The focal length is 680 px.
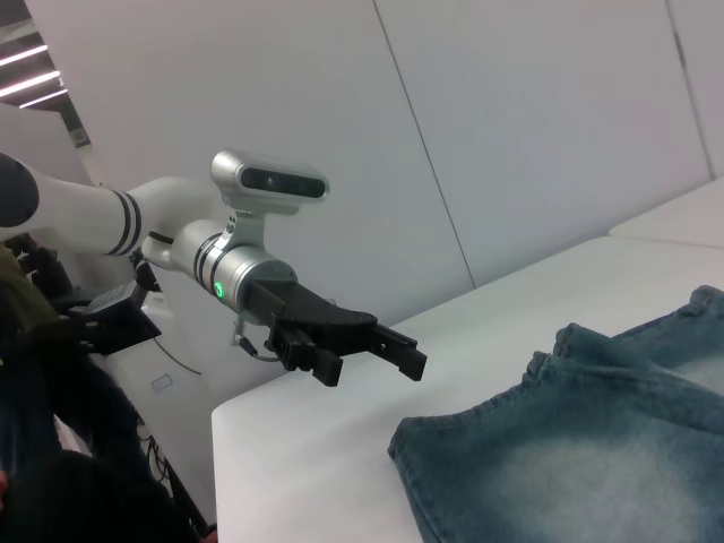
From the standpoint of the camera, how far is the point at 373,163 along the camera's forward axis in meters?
0.925

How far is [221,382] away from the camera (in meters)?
0.918

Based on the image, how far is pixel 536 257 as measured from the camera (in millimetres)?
1006

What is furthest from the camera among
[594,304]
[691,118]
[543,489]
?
[691,118]

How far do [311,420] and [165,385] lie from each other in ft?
3.761

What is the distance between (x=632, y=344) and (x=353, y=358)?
1.229 ft

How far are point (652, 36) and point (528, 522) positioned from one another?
808 mm

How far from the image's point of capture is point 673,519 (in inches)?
15.10

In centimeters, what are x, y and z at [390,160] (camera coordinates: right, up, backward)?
(2.9, 15.4, -93.0)

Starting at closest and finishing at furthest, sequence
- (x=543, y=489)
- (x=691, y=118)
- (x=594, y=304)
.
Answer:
1. (x=543, y=489)
2. (x=594, y=304)
3. (x=691, y=118)

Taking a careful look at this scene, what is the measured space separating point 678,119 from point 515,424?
682 mm

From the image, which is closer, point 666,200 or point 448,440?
point 448,440

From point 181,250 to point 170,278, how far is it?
0.832 ft

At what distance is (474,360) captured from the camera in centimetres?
71.3

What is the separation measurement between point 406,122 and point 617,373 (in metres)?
0.501

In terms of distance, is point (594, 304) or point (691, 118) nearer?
point (594, 304)

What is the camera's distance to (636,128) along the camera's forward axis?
3.314 feet

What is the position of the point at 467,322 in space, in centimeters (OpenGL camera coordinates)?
(12.0, -6.1, -83.9)

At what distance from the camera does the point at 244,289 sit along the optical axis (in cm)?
57.3

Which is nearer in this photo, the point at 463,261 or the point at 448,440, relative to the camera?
the point at 448,440

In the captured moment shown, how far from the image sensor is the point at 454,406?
2.055ft

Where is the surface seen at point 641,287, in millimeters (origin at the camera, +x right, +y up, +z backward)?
(290, -16, -734)

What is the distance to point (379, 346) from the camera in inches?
21.17
